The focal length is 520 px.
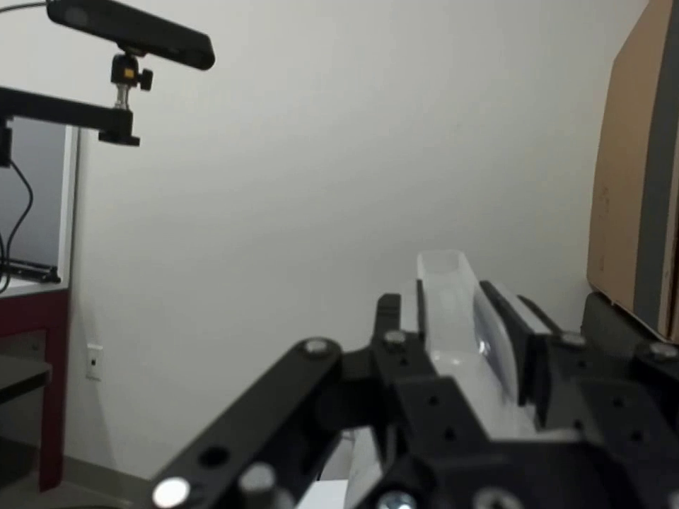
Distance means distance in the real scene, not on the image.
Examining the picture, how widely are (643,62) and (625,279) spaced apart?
0.34 m

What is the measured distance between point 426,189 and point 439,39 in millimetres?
330

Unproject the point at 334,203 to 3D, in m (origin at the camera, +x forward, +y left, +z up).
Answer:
(1.239, 0.012, 0.122)

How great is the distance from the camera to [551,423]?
121 millimetres

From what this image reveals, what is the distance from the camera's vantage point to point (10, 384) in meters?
0.47

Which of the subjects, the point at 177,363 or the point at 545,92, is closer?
the point at 545,92

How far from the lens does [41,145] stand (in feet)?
4.57

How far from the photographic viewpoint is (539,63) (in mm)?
1086

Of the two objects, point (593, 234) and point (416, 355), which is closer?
point (416, 355)

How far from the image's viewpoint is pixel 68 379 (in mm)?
1486

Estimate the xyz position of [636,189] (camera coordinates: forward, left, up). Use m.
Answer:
(0.720, -0.419, 0.092)

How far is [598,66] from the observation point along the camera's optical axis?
1053 millimetres

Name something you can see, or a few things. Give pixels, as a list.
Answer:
- pale handle (450, 318)

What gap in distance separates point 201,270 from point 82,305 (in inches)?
15.02

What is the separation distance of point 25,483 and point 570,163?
5.152 feet

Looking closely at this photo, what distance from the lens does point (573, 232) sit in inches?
43.01

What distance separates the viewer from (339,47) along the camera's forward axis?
3.957 feet

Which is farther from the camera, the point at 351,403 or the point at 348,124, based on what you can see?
the point at 348,124
